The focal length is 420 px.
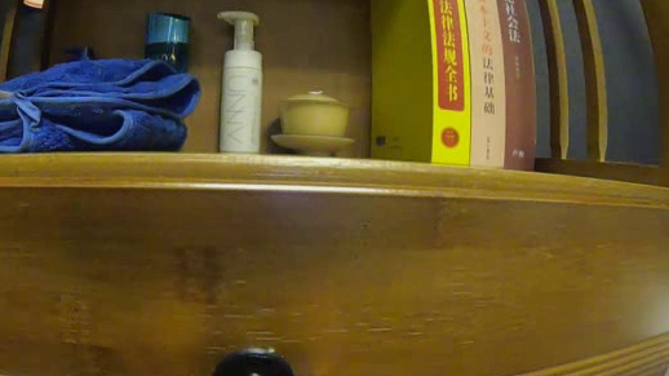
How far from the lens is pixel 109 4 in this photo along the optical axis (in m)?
0.464

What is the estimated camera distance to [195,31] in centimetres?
50.2

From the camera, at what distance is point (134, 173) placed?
11.2 cm

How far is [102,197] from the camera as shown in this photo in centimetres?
11.0

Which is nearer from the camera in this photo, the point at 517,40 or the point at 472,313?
the point at 472,313

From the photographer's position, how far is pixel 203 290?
120 mm

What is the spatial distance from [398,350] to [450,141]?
292 mm

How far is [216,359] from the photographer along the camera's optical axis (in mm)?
125

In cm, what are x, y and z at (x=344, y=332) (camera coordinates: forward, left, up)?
(13.2, -0.4, -5.4)

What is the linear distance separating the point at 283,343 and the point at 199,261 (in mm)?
42

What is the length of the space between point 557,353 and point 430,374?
0.065 m

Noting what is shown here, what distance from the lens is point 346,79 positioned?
55.4 cm

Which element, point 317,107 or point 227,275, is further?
point 317,107

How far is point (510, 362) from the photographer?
5.91 inches

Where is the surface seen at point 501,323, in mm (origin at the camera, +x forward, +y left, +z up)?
(145, -66, -56)

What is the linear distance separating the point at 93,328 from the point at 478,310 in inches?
5.27

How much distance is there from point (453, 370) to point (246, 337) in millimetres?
82

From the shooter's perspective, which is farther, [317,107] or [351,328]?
[317,107]

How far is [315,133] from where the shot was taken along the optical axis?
1.565 ft

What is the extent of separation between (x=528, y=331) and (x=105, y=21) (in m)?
0.590

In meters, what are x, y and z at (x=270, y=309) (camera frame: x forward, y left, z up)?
(0.125, 0.019, -0.043)
